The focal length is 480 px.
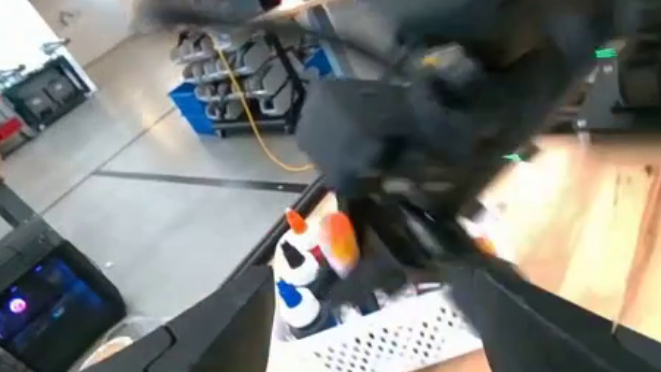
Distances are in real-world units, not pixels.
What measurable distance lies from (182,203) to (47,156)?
113.61 inches

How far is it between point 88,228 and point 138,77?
2.697 metres

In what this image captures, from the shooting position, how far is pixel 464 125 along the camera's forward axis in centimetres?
19.6

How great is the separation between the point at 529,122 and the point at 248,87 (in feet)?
9.729

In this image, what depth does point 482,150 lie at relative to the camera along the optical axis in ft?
0.670

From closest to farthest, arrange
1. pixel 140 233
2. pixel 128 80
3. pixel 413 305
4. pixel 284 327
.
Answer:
pixel 413 305 → pixel 284 327 → pixel 140 233 → pixel 128 80

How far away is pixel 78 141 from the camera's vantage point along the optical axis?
5.108 meters

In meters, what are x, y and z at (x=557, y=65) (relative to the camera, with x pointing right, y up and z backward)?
(0.093, 0.049, -0.195)

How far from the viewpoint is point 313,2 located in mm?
2250

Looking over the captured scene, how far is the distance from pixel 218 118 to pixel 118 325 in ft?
5.749

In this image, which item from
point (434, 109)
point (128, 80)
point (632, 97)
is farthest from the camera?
point (128, 80)

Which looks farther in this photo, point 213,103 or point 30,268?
point 213,103

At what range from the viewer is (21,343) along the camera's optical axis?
2.059 meters

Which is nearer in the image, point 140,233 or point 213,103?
point 140,233

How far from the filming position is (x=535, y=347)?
7.9 cm

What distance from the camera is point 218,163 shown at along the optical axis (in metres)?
3.343

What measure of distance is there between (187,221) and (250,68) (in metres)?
1.004

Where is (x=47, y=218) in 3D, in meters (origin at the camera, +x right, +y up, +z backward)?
(-2.426, -0.280, -4.065)

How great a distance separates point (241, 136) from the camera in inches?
139.59

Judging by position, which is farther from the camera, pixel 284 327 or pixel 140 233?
pixel 140 233

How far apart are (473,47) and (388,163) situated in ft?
0.177

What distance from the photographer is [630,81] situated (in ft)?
1.495

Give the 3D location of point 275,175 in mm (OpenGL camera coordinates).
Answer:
(-320, 57, -2781)
